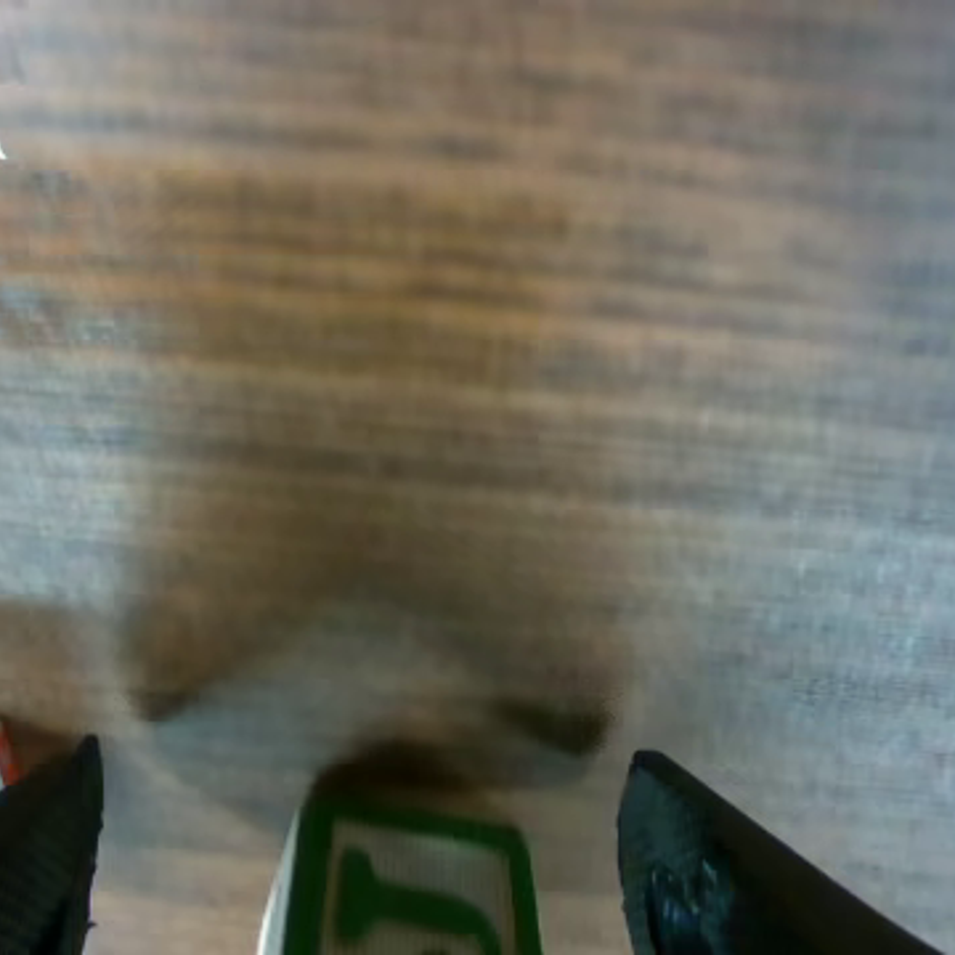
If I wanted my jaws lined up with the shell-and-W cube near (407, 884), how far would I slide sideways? 0.6cm right
